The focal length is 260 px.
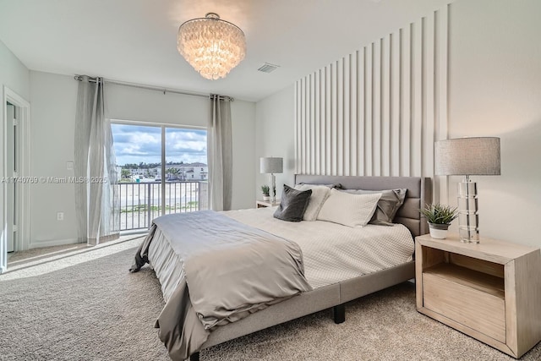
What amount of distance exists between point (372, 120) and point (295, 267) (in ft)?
7.00

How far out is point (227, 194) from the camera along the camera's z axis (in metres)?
5.29

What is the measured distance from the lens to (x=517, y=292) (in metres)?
1.60

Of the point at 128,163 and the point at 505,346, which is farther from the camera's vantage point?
the point at 128,163

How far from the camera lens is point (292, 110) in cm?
461

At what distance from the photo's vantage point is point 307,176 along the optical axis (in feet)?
13.4

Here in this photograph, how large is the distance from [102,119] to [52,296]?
2880mm

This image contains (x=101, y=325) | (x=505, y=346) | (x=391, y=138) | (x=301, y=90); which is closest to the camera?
(x=505, y=346)

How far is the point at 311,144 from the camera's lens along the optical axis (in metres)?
4.11

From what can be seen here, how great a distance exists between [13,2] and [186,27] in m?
1.61

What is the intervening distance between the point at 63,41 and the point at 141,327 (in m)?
3.28

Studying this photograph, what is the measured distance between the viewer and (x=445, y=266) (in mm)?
2262

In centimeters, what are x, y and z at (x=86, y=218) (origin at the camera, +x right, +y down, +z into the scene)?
(-299, 62, 426)

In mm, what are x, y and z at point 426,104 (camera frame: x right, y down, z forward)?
(1536, -749, 2578)

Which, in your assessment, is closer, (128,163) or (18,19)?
(18,19)

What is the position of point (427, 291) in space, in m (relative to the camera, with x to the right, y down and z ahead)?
(1.25, 0.88, 2.09)

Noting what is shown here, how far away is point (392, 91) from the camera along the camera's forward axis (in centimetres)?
288

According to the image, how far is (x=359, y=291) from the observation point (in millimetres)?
2104

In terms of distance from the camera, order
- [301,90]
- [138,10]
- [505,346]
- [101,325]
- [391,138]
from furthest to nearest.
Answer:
1. [301,90]
2. [391,138]
3. [138,10]
4. [101,325]
5. [505,346]

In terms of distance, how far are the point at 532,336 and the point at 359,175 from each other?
201 centimetres

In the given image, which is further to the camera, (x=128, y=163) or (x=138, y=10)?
(x=128, y=163)

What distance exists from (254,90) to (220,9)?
248cm

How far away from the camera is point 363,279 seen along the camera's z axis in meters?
2.12
